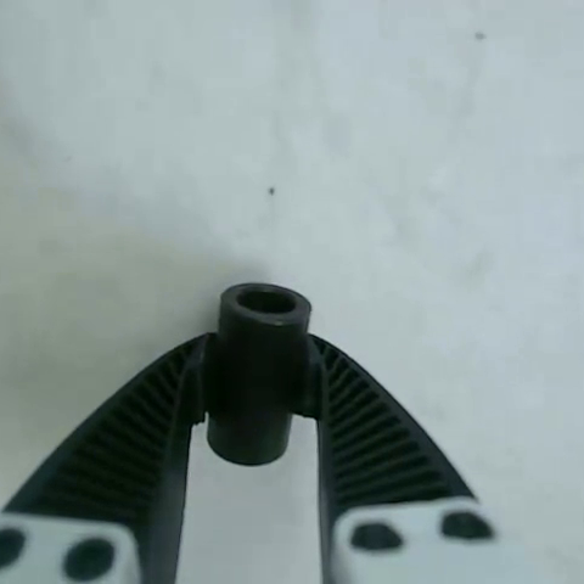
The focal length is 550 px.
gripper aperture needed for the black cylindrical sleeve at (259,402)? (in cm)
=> Approx. 1.9 cm
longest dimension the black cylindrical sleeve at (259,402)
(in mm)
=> Approx. 40 mm
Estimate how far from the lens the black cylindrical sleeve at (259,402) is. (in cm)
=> Approx. 11.5 cm
